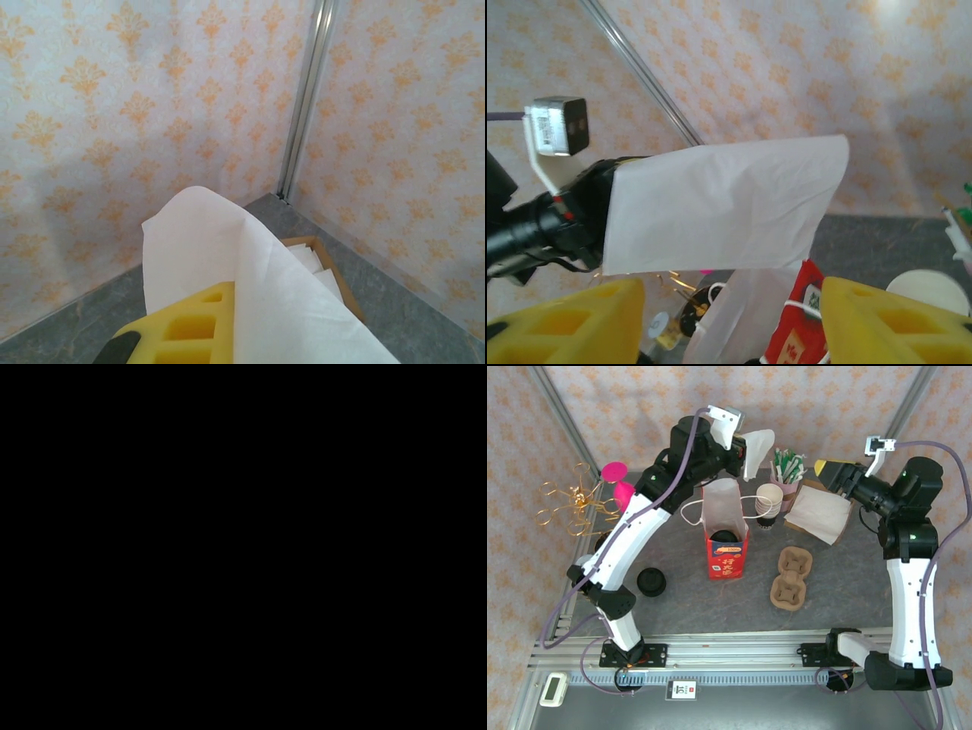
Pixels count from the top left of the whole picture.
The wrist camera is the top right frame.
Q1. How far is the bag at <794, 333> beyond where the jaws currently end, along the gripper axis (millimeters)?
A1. 163mm

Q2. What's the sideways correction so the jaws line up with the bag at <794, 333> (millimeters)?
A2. right: 72mm

